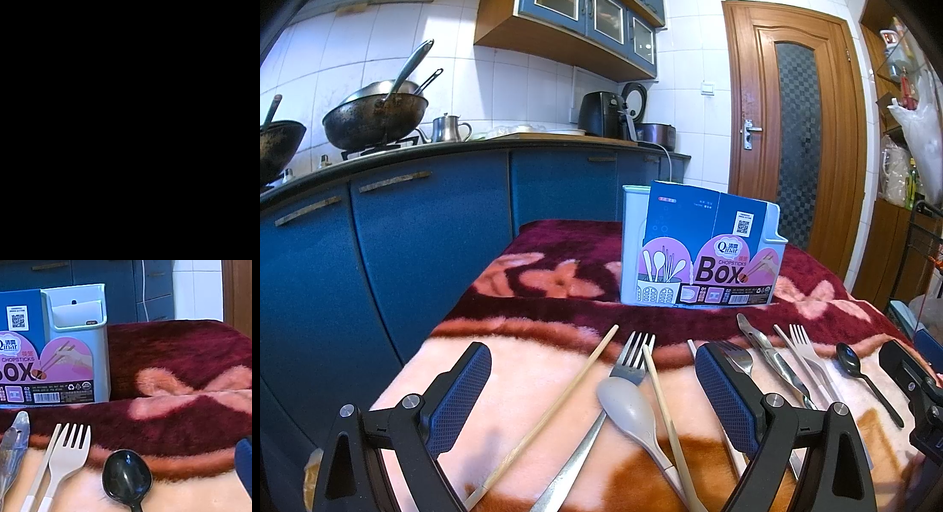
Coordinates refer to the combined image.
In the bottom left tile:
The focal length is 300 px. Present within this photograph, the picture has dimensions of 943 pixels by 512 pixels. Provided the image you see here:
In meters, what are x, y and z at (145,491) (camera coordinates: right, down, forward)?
(0.012, 0.062, 0.164)

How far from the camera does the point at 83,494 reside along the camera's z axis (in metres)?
0.17

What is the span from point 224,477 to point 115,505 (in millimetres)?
70

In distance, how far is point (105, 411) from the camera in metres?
0.27

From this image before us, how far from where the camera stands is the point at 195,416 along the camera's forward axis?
9.64 inches

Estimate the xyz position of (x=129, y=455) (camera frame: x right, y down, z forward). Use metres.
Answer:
(0.002, 0.044, 0.181)

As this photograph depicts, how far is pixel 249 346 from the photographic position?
390 millimetres

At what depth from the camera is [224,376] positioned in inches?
13.17

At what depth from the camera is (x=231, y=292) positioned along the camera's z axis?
54.41 inches

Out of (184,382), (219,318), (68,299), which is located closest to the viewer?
(68,299)

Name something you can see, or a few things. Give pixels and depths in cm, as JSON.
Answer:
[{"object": "white fork", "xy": [68, 457], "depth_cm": 20.4}, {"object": "metal knife", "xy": [2, 481], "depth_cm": 17.9}, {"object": "black spoon", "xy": [136, 495], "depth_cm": 15.9}]

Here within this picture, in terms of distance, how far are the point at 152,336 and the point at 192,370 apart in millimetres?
158

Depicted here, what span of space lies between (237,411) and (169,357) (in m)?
0.16

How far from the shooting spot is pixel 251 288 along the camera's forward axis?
4.314 feet

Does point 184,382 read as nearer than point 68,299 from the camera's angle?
No

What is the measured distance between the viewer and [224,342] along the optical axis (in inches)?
16.29

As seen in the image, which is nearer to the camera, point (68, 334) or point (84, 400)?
point (68, 334)

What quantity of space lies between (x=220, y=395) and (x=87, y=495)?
162mm
